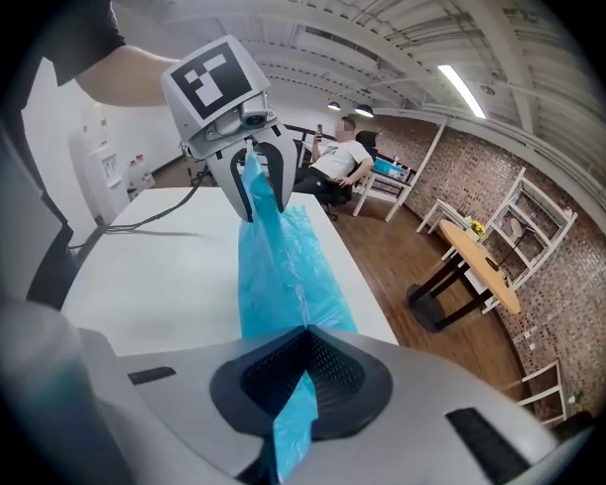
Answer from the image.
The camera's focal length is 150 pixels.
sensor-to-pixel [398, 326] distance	1016 mm.
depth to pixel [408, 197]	3409 mm.
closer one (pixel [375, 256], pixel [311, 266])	Pixel [311, 266].
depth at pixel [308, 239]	332 mm.
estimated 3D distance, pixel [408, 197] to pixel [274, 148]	4441 mm.
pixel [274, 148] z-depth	161 mm.
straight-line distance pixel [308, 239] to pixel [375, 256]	1579 mm.
